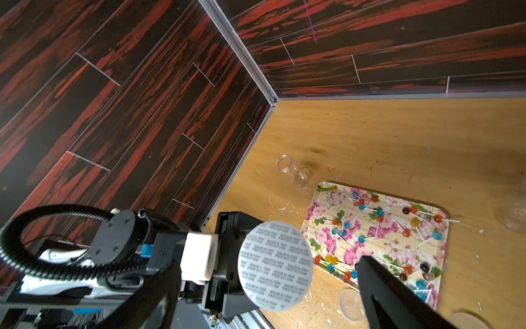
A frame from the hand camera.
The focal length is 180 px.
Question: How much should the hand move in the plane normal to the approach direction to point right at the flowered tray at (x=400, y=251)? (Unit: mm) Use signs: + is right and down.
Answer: [286, 247]

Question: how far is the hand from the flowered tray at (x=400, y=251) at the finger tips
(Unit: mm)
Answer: 433

